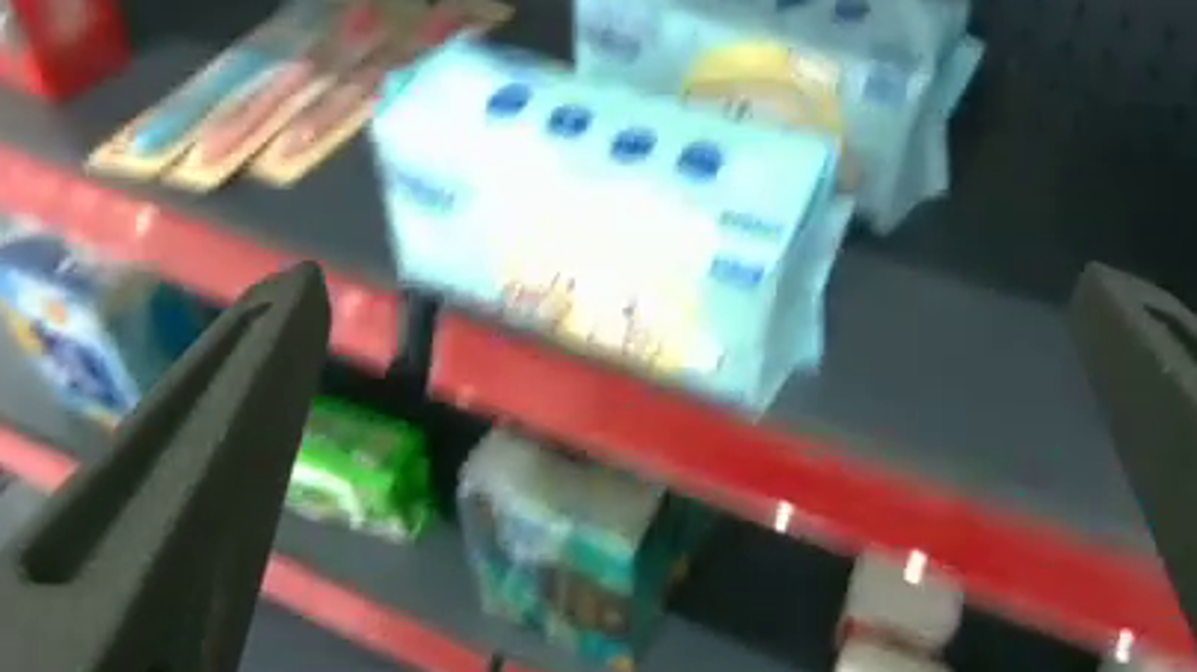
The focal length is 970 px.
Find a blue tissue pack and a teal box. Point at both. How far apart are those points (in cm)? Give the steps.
Blue tissue pack: at (629, 217), depth ≈ 39.8 cm
Teal box: at (105, 324), depth ≈ 76.0 cm
Offset in the image plane ≈ 41.6 cm
Depth offset = 76.0 - 39.8 = 36.2 cm
Distance = √(offset in the image plane² + depth offset²) = √(41.6² + 36.2²) = 55.1 cm
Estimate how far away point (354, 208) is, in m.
0.528
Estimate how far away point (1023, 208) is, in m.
0.551
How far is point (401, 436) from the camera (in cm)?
79.0
